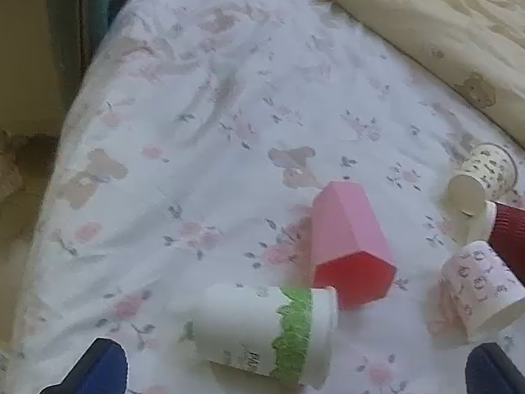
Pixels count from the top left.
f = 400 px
> If you rotated the image a half turn, which side of the small patterned cup at 483,176 would the pink cup at 349,244 be on, right or left?
A: left
B: right
B
> If a tracker's offset is estimated x minus true x (rightward positive), and it put the estimate on the small patterned cup at 483,176 when the truth was the pink cup at 349,244, is the offset positive or negative?
A: positive
B: negative
A
